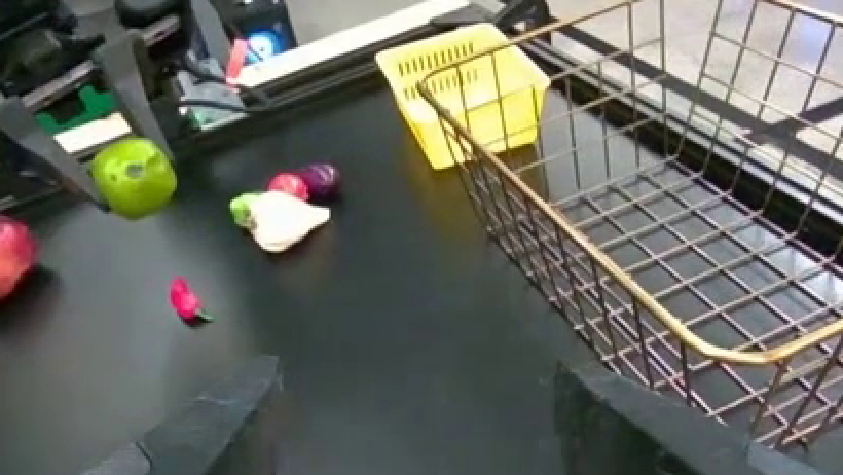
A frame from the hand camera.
Would you agree or disagree that, from the camera's view, the red pepper located at (x=184, y=301) is not on the gripper's right? agree
Is 'go left' good advice for getting the gripper to the green lime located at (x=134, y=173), judging by the camera view? yes
